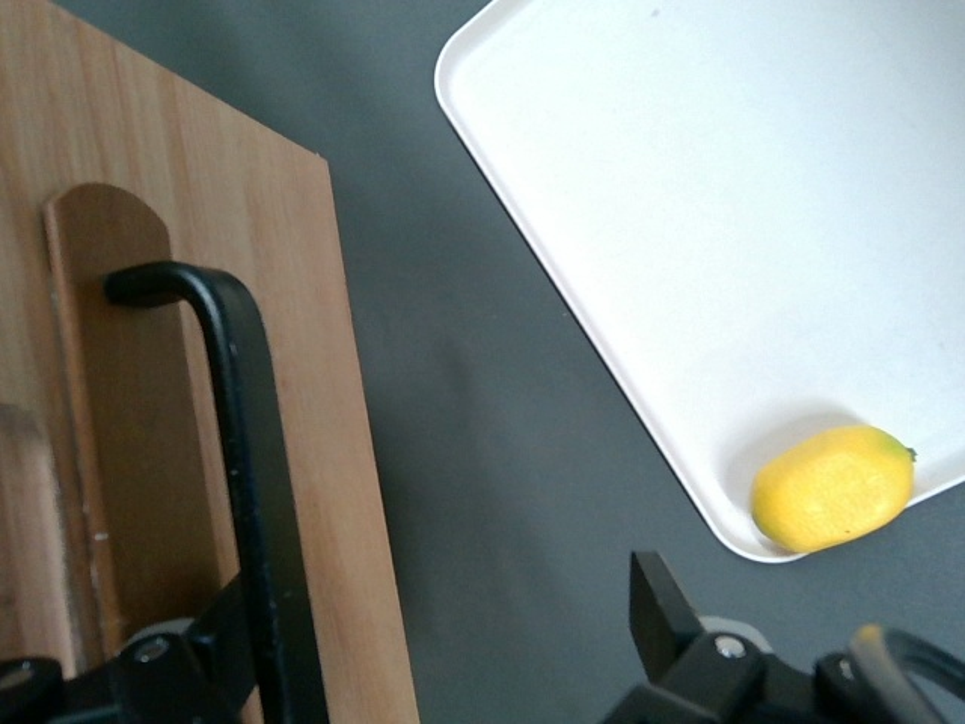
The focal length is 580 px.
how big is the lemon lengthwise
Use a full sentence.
Physically, the lemon is about 83 mm in length.

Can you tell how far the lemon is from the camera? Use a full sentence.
The lemon has a depth from the camera of 288 mm.

